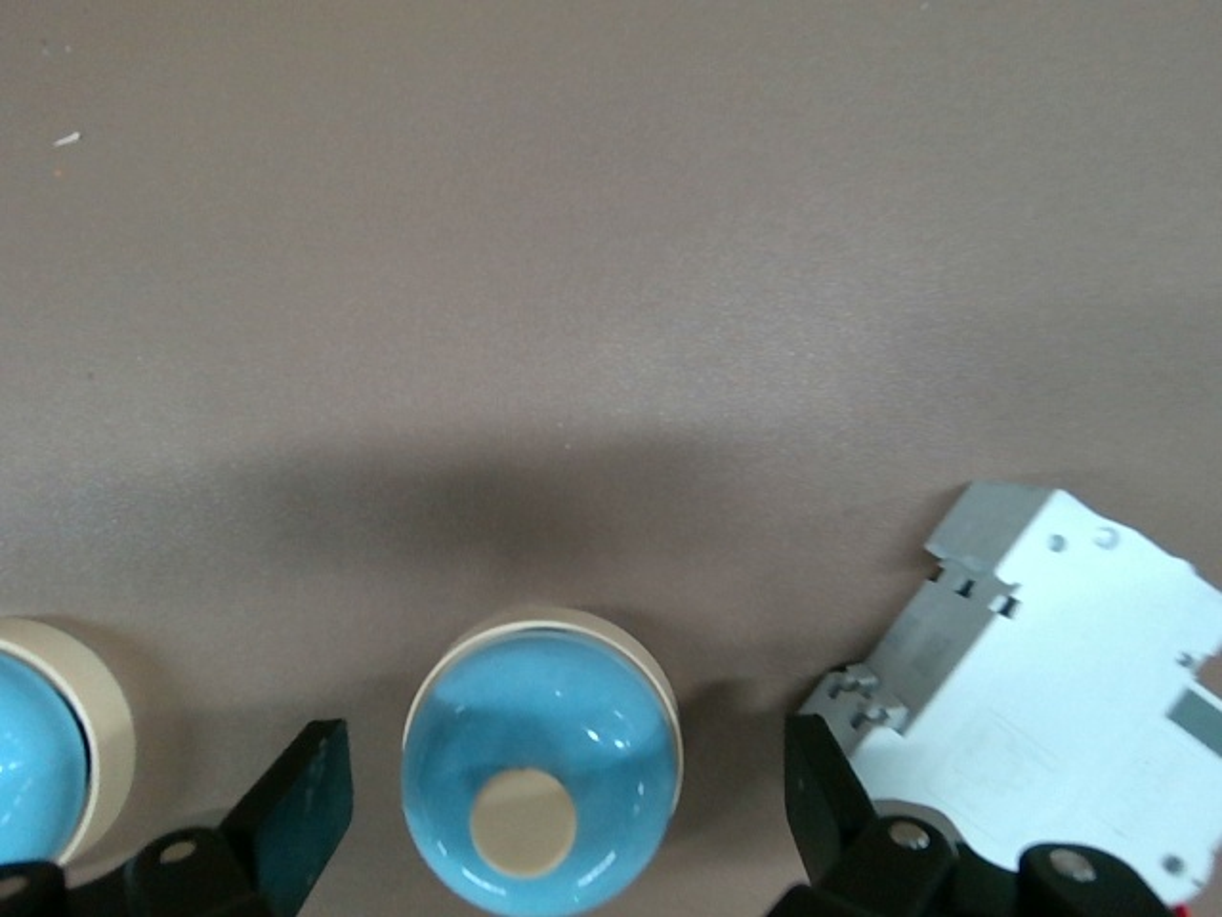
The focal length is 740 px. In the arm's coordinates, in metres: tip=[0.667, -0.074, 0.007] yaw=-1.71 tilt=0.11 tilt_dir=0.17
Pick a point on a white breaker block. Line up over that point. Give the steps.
White breaker block: at (1039, 660)
Where the gripper would land: (566, 730)
Offset right in the picture ≈ 0.091 m
Offset up in the picture ≈ 0.022 m
Picture right, in the arm's axes = (cos(yaw), sin(yaw)) = (cos(-1.71), sin(-1.71)) = (-0.139, -0.990)
Picture up, in the arm's axes = (-sin(yaw), cos(yaw)) = (0.990, -0.139)
Move = offset right · picture right + offset up · picture up = 0.091 · (-0.139, -0.990) + 0.022 · (0.990, -0.139) = (0.009, -0.093) m
Target = tip + move = (0.667, -0.074) + (0.009, -0.093) = (0.676, -0.167) m
Length of the move = √(0.009² + (-0.093)²) = 0.093 m
Lined up before the move (within 0.02 m)? 0.093 ≥ 0.02, so no
